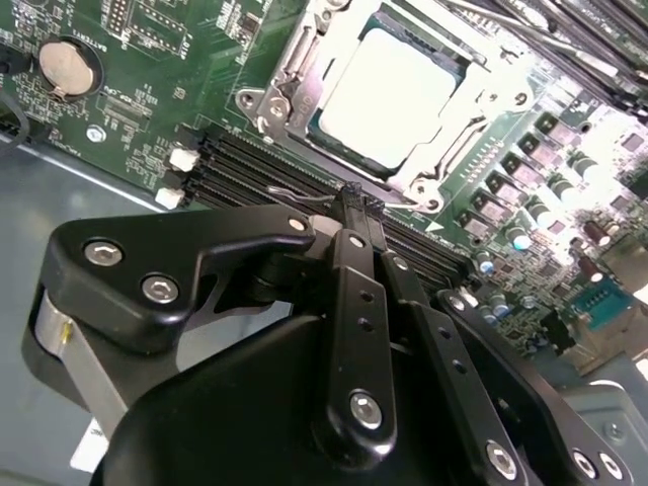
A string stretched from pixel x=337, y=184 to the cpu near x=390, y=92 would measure 5 centimeters.
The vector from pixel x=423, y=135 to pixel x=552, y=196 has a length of 7 centimeters.
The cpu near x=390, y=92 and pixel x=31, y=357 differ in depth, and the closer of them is pixel x=31, y=357.
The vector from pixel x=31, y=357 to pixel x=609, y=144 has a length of 21 centimeters.
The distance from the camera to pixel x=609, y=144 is 17 centimeters.
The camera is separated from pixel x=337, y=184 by 18 centimeters.
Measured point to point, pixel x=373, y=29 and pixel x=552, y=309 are 18 centimeters apart.
